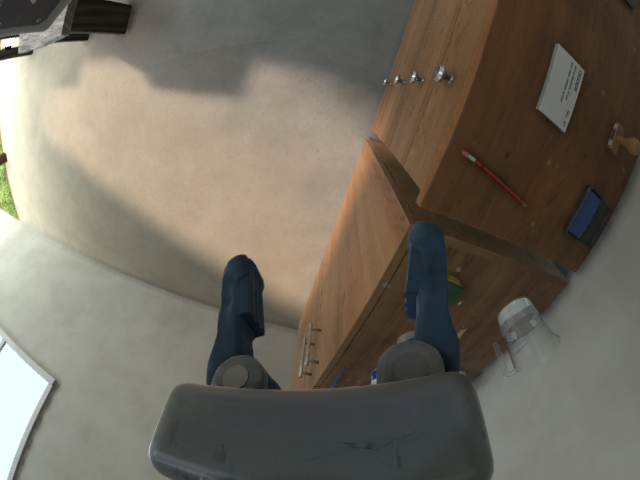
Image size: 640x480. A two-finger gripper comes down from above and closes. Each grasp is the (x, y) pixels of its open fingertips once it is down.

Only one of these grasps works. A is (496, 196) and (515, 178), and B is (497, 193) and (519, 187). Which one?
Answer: A

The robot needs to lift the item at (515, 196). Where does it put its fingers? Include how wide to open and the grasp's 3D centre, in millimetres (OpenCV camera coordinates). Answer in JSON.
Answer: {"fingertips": [[498, 195], [510, 177]], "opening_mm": 37, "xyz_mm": [294, -85, 329]}

